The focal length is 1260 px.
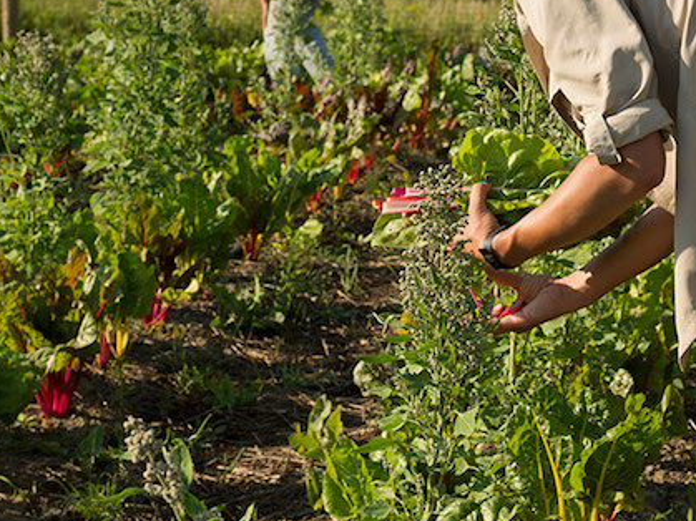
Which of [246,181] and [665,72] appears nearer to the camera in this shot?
[665,72]

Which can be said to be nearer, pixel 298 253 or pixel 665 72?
pixel 665 72

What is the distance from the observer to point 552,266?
2.86 meters

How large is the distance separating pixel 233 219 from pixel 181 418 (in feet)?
2.60

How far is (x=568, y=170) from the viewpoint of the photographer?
2.74 meters

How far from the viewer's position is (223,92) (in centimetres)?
680

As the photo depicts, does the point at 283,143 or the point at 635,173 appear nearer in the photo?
the point at 635,173

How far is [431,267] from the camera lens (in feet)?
7.11

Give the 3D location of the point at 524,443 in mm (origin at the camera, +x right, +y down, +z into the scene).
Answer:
(363, 378, 2589)

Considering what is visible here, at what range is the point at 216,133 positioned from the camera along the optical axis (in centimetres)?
535

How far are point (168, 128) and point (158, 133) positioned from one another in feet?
0.36

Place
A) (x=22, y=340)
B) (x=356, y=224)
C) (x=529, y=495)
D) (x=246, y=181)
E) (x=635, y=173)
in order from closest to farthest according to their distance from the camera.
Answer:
(x=635, y=173) < (x=529, y=495) < (x=22, y=340) < (x=246, y=181) < (x=356, y=224)

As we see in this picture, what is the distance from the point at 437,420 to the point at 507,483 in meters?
0.37

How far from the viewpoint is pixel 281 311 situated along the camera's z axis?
4.42 m

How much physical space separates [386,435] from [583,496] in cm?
45

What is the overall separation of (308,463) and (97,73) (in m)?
2.32

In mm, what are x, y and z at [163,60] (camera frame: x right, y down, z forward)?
(-666, -724, 4556)

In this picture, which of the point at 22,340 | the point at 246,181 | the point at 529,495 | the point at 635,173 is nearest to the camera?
the point at 635,173

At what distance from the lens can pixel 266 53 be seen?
24.5ft

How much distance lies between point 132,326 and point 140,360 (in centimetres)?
25

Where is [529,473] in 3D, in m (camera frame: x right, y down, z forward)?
(0.37, 0.44, 2.60)

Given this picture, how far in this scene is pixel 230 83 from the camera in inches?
269

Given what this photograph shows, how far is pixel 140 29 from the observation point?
4.36 m
